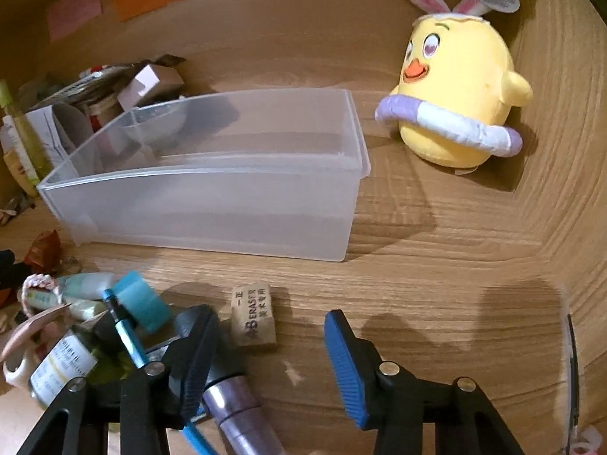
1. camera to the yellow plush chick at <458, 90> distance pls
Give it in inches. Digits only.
6.3
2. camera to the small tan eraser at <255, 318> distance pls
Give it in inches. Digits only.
5.8
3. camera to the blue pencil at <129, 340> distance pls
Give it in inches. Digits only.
4.7
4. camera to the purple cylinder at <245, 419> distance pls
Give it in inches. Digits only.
4.0
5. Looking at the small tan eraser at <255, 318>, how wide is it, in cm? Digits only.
2.6
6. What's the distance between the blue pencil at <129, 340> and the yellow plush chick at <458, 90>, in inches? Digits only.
11.8
